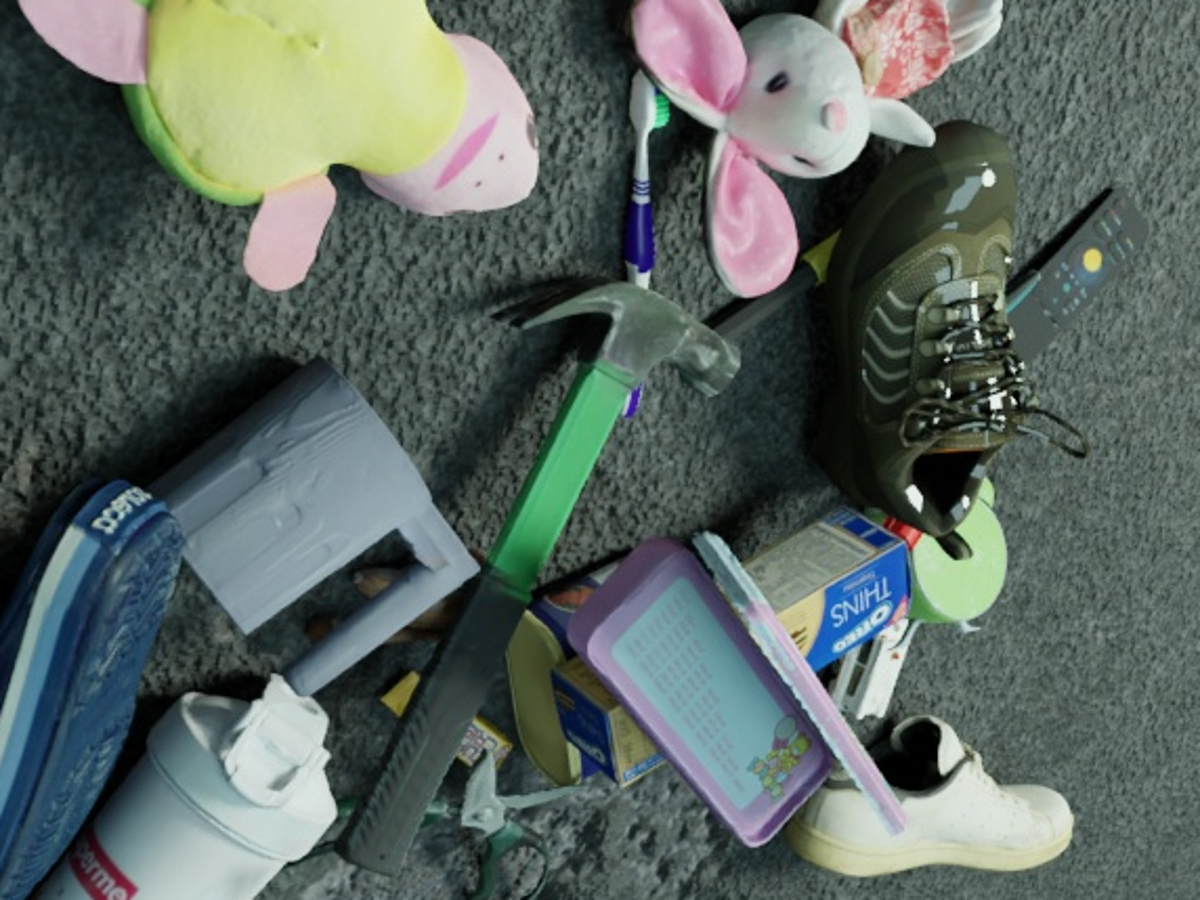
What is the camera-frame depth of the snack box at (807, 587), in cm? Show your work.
Edge pixels: (558, 723), (905, 544)
Physical size parallel to the image plane ≈ 21.1 cm
Apparent size = sqrt((905 - 558)^2 + (723 - 544)^2) = 390 px
Focal length ≈ 1930 px
Distance = focal length * physical size / apparent size = 1930 * 21.1 / 390 = 104.4 cm
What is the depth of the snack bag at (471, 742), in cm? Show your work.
Edge pixels: (395, 682), (502, 761)
Physical size parallel to the image plane ≈ 7.2 cm
Apparent size = sqrt((502 - 395)^2 + (761 - 682)^2) = 133 px
Distance = focal length * physical size / apparent size = 1930 * 7.2 / 133 = 104.5 cm
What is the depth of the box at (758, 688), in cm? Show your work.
Edge pixels: (674, 541), (888, 827)
Physical size parallel to the image plane ≈ 17.9 cm
Apparent size = sqrt((888 - 674)^2 + (827 - 541)^2) = 357 px
Distance = focal length * physical size / apparent size = 1930 * 17.9 / 357 = 96.8 cm
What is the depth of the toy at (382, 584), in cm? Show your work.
Edge pixels: (307, 620), (452, 622)
Physical size parallel to the image plane ≈ 7.3 cm
Apparent size = sqrt((452 - 307)^2 + (622 - 620)^2) = 145 px
Distance = focal length * physical size / apparent size = 1930 * 7.3 / 145 = 97.2 cm
